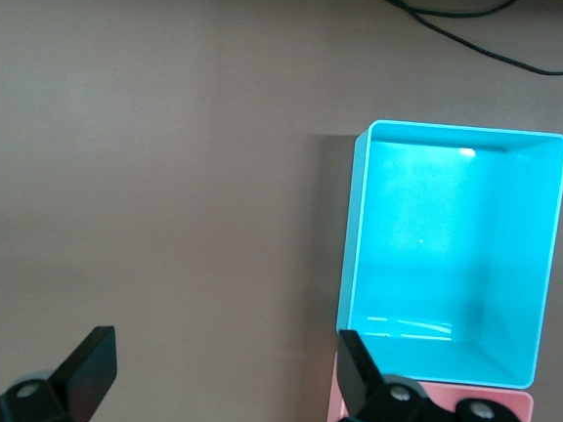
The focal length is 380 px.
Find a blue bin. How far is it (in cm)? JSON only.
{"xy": [454, 205], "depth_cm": 55.4}
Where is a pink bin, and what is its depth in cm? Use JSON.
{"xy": [444, 394], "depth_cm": 57.3}
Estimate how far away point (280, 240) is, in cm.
56.3
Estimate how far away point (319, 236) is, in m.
0.562
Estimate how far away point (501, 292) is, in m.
0.533
